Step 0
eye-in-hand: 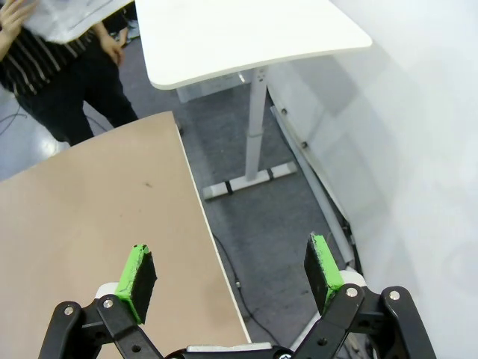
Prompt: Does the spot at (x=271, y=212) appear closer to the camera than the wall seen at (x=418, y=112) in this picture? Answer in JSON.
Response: {"result": false}

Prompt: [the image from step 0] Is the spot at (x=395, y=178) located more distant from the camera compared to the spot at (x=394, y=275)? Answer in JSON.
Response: {"result": false}

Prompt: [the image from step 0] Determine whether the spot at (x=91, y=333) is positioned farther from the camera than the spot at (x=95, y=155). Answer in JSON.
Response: {"result": false}

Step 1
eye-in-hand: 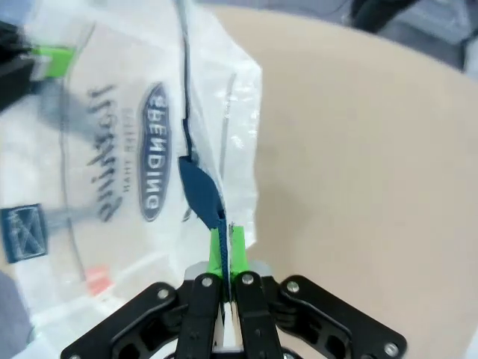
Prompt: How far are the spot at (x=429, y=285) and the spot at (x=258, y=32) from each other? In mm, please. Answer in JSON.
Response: {"result_mm": 538}

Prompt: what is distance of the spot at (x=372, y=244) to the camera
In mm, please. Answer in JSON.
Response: {"result_mm": 386}

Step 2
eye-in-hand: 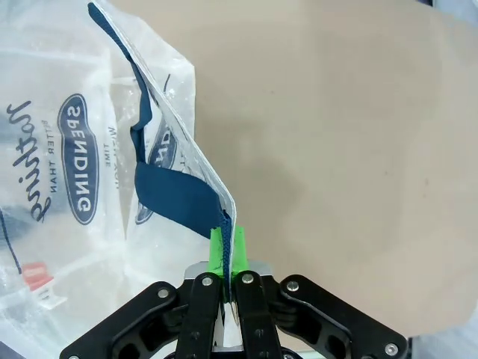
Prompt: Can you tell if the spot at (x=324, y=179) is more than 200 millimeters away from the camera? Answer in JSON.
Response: {"result": true}

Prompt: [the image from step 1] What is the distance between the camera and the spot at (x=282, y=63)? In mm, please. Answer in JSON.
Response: {"result_mm": 406}

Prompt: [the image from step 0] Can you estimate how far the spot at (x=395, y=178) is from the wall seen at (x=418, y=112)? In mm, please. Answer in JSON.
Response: {"result_mm": 276}

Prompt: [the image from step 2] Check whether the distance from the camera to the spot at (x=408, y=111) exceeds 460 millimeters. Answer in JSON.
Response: {"result": false}

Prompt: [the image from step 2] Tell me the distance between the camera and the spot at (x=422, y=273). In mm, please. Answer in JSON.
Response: {"result_mm": 371}

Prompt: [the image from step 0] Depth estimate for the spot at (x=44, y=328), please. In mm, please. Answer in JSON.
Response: {"result_mm": 323}

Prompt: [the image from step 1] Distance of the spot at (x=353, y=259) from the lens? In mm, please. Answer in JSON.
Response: {"result_mm": 388}

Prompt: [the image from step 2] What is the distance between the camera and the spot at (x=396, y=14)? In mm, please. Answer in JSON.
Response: {"result_mm": 335}

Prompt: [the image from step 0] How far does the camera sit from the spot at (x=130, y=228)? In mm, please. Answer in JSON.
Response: {"result_mm": 406}

